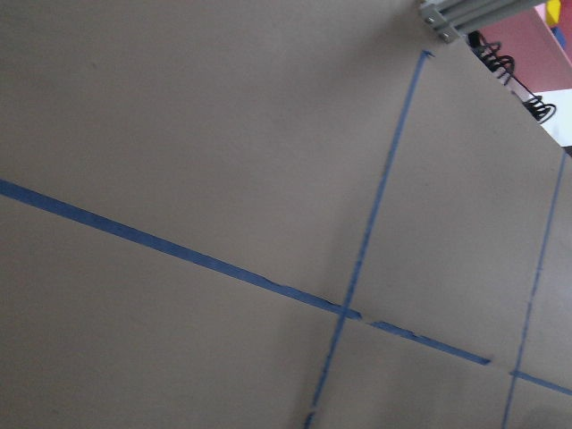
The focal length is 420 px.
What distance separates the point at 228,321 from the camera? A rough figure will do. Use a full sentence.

The point at 228,321 lies at roughly 0.38 meters from the camera.

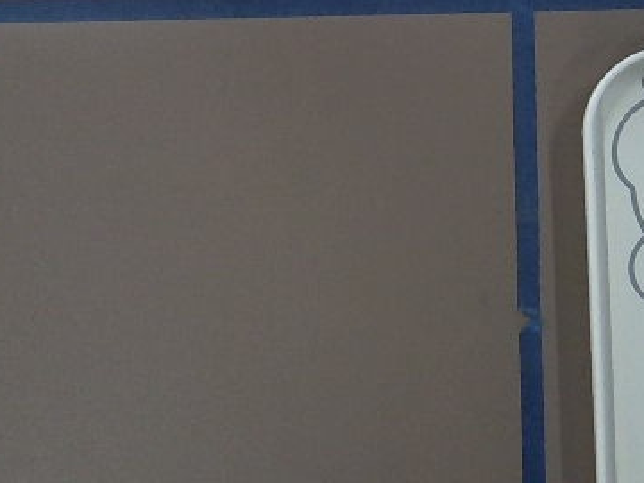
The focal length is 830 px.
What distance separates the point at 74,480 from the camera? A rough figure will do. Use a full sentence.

The point at 74,480 lies at roughly 0.37 meters from the camera.

